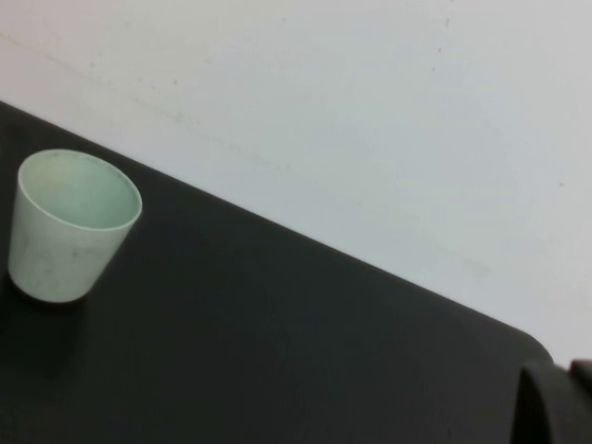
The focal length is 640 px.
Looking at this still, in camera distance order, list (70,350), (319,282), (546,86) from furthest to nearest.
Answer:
1. (319,282)
2. (546,86)
3. (70,350)

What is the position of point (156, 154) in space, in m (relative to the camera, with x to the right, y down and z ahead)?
(-0.137, -0.067, 0.631)

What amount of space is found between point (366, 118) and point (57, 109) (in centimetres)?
29.1

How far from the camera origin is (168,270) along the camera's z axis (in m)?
0.534

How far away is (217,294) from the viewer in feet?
1.772

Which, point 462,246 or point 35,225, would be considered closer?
point 35,225

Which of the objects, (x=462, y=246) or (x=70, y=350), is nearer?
(x=70, y=350)

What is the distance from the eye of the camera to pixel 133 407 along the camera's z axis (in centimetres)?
42.2

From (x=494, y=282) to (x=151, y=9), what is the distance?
44.4 centimetres

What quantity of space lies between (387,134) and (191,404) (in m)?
0.307

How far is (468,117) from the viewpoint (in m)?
0.589

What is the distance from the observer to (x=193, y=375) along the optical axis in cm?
46.4

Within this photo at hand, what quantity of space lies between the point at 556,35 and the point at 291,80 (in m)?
0.228

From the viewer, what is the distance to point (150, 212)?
581 millimetres

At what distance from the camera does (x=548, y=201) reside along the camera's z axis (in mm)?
636

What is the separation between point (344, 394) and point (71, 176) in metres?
0.272

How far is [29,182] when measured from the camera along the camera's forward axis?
42.9cm

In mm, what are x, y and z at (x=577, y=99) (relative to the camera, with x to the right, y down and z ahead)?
(251, -110, 574)

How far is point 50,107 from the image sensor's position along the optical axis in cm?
61.0

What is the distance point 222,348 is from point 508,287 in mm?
356

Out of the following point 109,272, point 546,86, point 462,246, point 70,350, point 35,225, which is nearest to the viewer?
point 35,225

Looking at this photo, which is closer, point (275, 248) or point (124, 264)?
point (124, 264)

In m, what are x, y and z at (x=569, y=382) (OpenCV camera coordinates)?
(0.043, 0.025, 0.101)
